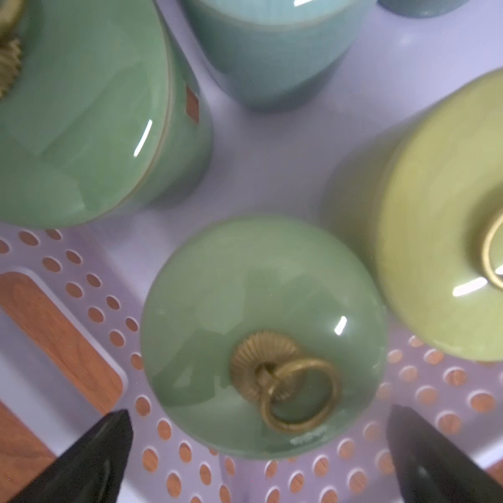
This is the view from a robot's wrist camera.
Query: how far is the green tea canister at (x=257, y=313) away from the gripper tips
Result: Around 1.5 inches
